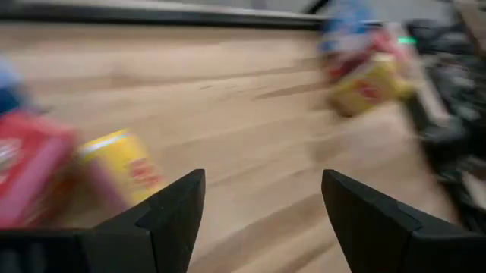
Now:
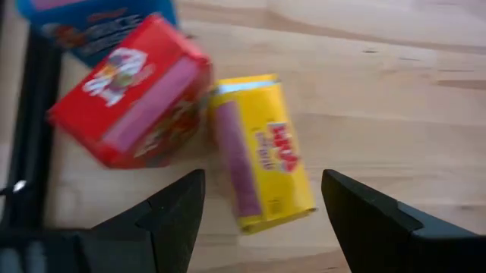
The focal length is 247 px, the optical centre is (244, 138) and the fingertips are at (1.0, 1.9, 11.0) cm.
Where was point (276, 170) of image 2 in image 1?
[141, 190]
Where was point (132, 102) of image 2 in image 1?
[17, 179]
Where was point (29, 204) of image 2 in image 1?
out of view
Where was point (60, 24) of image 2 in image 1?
out of view
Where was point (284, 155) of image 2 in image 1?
[144, 179]
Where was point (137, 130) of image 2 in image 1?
[24, 199]
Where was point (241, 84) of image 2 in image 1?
[103, 142]
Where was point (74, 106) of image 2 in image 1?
out of view
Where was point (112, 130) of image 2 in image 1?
[3, 205]
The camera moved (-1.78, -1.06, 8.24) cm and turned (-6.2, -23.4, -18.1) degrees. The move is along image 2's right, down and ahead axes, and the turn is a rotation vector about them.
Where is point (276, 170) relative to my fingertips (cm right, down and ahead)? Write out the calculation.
In image 1: (141, 190)
Lens distortion: small
Without the rotation = (141, 190) rotated by (6.2, 23.4, 18.1) degrees = (241, 143)
Disparity in x = 241 - 276 = -35 px
Pixels from centre = 241 - 244 = -3 px
Depth = (focal length * move right - pixels from centre * move ahead) / disparity = (247 * (-1.78) - (-3) * 8.24) / (-35) = (-439.66 - (-24.72)) / (-35) = -414.94 / (-35) = 11.9 cm
Right of the camera = (x - centre x) * depth / focal length = (276 - 244) * 11.9 / 247 = 1.5 cm
Down from the camera = (y - centre y) * depth / focal length = (170 - 138) * 11.9 / 247 = 1.5 cm
From the fingertips = (right, down, depth) - fingertips = (1.5, 1.5, 11.9) - (1.0, 1.9, 11.0) = (0.5, -0.4, 0.9) cm
Between the fingers? maybe
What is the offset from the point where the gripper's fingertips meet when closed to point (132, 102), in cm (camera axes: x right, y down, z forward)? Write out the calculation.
In image 1: (17, 179)
Lens distortion: small, but there's too little parallax to triangulate reliably
Depth ≈ 11.5 cm
Right of the camera = (x - centre x) * depth / focal length = (132 - 244) * 11.5 / 247 = -5.2 cm
Down from the camera = (y - centre y) * depth / focal length = (102 - 138) * 11.5 / 247 = -1.7 cm
From the fingertips = (right, down, depth) - fingertips = (-5.2, -1.7, 11.5) - (1.0, 1.9, 11.0) = (-6.2, -3.6, 0.5) cm
Between the fingers? no
